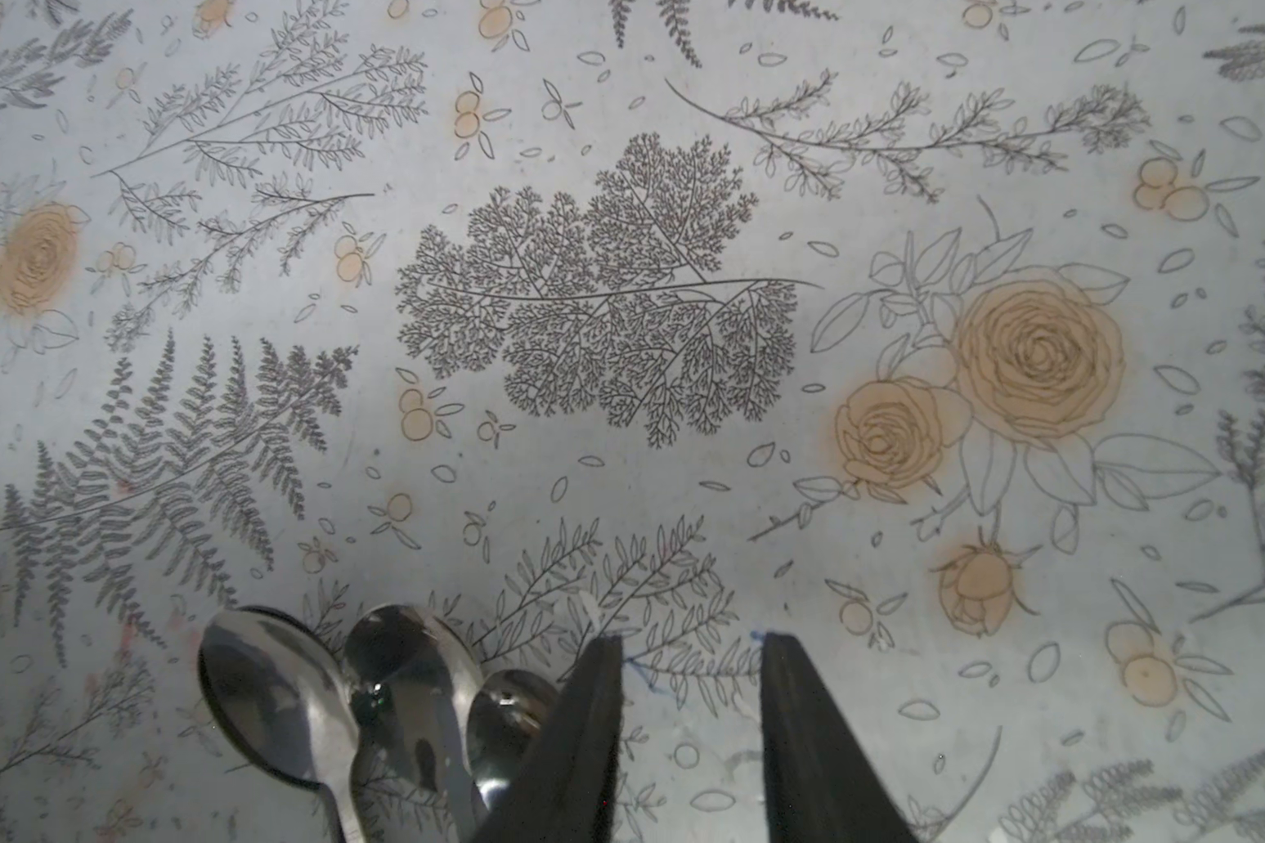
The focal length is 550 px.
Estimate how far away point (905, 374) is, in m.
0.145
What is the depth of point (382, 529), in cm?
17.0
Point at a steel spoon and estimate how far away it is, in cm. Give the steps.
Location: (417, 677)
Endpoints: (384, 751), (483, 676)
Span in pixels = √((483 - 384)² + (751 - 676)²) = 124 px
Physical span ≈ 3.2 cm
Depth = focal length × physical span / span in pixels = 550 × 3.2 / 124 = 14.2 cm
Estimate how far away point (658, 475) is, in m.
0.154
